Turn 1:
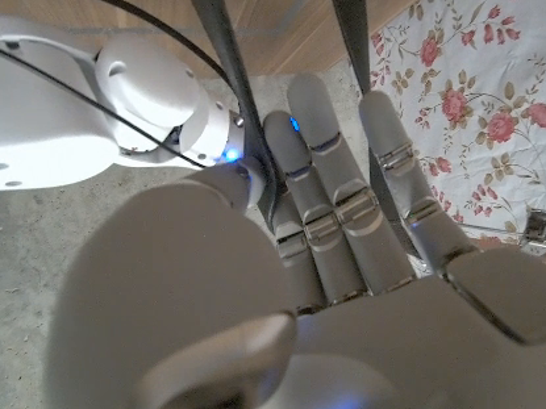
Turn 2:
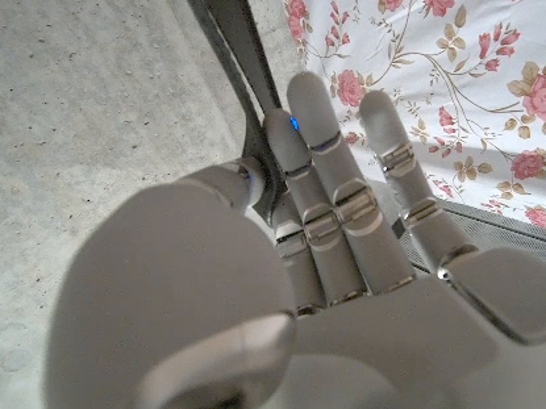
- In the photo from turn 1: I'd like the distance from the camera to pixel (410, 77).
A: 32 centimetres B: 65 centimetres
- B
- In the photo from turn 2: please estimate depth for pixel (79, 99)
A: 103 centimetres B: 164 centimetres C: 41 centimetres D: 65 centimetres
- D
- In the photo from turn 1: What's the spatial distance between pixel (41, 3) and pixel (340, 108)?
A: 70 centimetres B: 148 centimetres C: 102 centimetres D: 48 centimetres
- A
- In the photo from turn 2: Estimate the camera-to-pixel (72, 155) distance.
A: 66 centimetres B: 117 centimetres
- A
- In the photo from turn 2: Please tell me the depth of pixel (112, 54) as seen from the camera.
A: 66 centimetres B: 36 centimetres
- A
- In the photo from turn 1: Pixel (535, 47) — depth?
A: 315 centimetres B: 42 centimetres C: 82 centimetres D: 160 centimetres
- B
